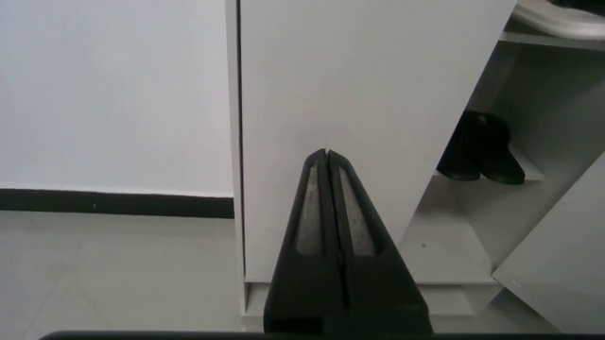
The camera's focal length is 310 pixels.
Question: I want to know how far the spot at [61, 172] is from the camera.
Answer: About 664 millimetres.

Question: How much distance lies between the spot at [452, 87] and the spot at [193, 15], point to point?
Answer: About 404 millimetres.

Question: Is the spot at [193, 15] more than 1000 millimetres from where the picture was taken?
Answer: No.

Question: Distance of the spot at [452, 87] from the lens?
Answer: About 296 millimetres.

Question: Estimate the camera's range to the spot at [34, 253].
Answer: About 649 millimetres.

